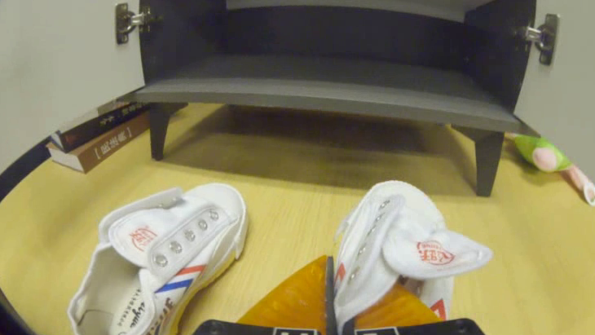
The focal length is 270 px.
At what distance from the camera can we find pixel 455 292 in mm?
165

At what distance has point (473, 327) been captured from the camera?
0.056 m

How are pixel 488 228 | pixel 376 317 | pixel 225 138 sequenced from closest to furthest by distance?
pixel 376 317 → pixel 488 228 → pixel 225 138

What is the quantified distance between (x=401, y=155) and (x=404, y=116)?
0.518 feet

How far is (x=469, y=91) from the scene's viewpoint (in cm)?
24.3

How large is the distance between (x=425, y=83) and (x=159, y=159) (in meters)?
0.369

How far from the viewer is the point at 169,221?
0.176 m

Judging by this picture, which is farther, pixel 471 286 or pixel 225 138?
pixel 225 138

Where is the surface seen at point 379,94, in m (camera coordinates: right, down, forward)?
(0.071, -0.073, 0.213)

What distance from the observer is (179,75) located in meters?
0.300

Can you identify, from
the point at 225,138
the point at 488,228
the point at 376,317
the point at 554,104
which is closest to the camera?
the point at 376,317

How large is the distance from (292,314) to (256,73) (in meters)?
0.274

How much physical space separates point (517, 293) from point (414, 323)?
17.8cm

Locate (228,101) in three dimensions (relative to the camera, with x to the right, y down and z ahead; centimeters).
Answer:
(-6.4, -6.7, 22.4)

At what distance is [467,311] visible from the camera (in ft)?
0.478

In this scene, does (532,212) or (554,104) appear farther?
(532,212)

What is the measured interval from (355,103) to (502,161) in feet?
0.987

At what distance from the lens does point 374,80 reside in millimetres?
259

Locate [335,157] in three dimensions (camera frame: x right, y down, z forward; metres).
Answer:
(0.050, -0.015, 0.342)

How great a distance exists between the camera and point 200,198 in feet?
0.715

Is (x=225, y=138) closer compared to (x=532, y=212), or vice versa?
(x=532, y=212)

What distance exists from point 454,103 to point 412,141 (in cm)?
17.3

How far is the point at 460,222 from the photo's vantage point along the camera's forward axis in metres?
0.232
